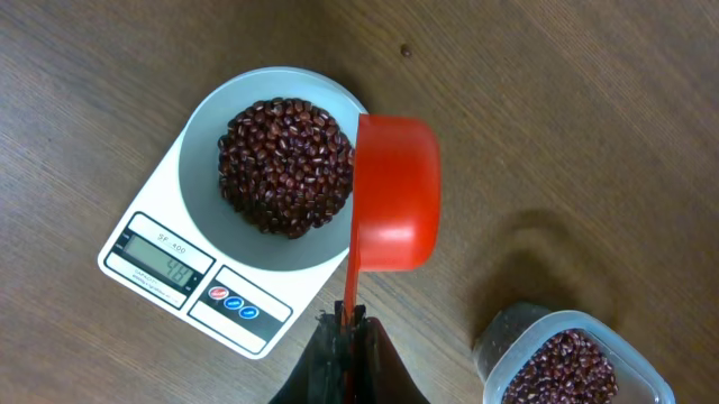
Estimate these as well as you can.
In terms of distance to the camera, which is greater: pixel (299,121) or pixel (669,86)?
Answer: pixel (669,86)
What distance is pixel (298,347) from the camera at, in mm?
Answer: around 325mm
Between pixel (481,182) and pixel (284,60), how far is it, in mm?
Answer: around 194mm
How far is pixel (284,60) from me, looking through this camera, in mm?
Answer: around 284mm
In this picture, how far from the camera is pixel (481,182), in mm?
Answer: around 321mm
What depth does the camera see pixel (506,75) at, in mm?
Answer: around 308mm
